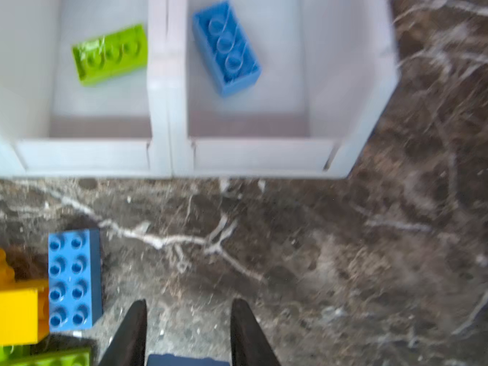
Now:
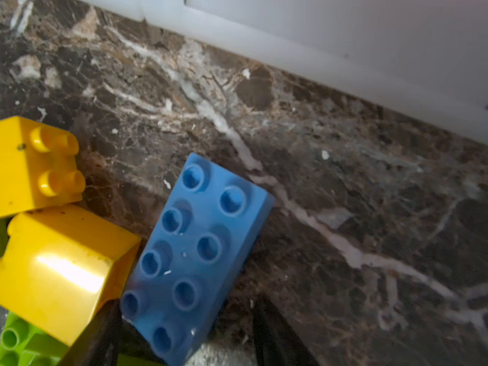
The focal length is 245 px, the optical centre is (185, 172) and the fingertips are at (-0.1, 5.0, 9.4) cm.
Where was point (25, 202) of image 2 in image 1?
out of view
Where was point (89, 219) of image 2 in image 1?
[16, 284]
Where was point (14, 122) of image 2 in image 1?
out of view
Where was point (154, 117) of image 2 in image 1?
[40, 214]
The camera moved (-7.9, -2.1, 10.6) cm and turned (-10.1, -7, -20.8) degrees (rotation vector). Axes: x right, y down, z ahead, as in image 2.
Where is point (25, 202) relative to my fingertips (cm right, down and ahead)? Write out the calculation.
Same point in image 1: out of view, so can't triangulate
Depth by eye ≈ 8.7 cm
Right of the camera = (x - centre x) * depth / focal length = (25 - 185) * 8.7 / 245 = -5.7 cm
Down from the camera = (y - centre y) * depth / focal length = (202 - 172) * 8.7 / 245 = 1.1 cm
Offset = (right, down, depth) - fingertips = (-5.7, 1.1, 8.7) - (-0.1, 5.0, 9.4) = (-5.6, -3.9, -0.7) cm
If I closed now, would that point be between the fingertips? no
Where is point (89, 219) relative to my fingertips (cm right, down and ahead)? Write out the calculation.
Same point in image 1: (16, 284)
Lens distortion: small
Corrected for the turn = (16, 284) rotated by (10.1, 7, 20.8) degrees = (44, 177)
Shift in x = 44 - 89 = -45 px
Pixels from centre = 44 - 185 = -141 px
Depth = (focal length * move right - pixels from centre * move ahead) / shift = (245 * (-7.9) - (-141) * 10.6) / (-45) = (-1935.5 - (-1494.6)) / (-45) = -440.9 / (-45) = 9.8 cm
Right of the camera = (x - centre x) * depth / focal length = (89 - 185) * 9.8 / 245 = -3.8 cm
Down from the camera = (y - centre y) * depth / focal length = (219 - 172) * 9.8 / 245 = 1.9 cm
Offset = (right, down, depth) - fingertips = (-3.8, 1.9, 9.8) - (-0.1, 5.0, 9.4) = (-3.7, -3.1, 0.4) cm
If I closed now, would that point be between the fingertips? no
